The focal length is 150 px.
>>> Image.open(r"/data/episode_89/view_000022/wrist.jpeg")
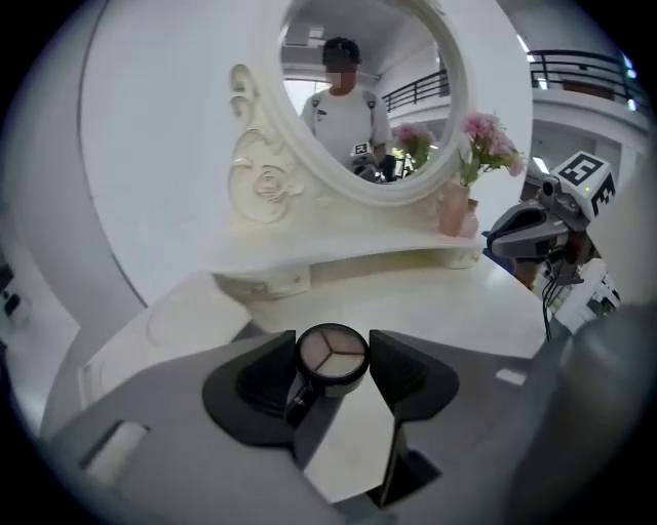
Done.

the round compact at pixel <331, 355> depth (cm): 9
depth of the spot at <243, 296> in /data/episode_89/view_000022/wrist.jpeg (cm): 25
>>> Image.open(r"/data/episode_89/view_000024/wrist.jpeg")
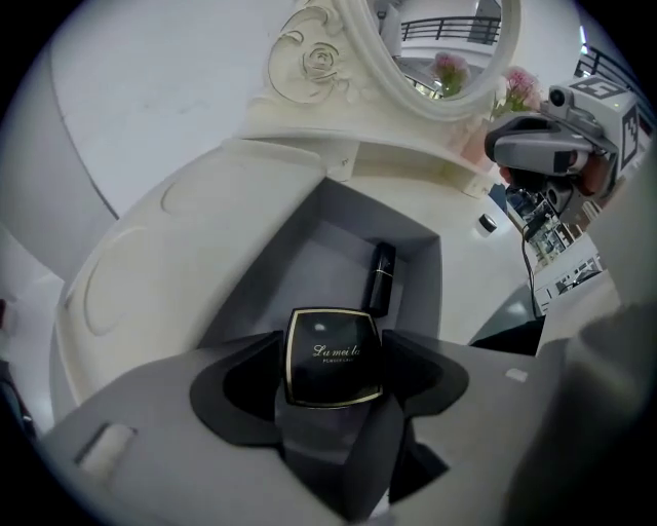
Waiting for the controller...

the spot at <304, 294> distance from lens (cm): 13
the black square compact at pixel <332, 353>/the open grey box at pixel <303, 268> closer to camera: black square compact
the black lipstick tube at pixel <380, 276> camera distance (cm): 13
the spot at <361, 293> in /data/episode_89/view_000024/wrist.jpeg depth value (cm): 13
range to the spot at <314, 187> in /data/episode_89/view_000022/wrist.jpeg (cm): 29
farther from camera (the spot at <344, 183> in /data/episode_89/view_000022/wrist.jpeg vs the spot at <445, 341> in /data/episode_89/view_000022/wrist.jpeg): spot at <344, 183> in /data/episode_89/view_000022/wrist.jpeg
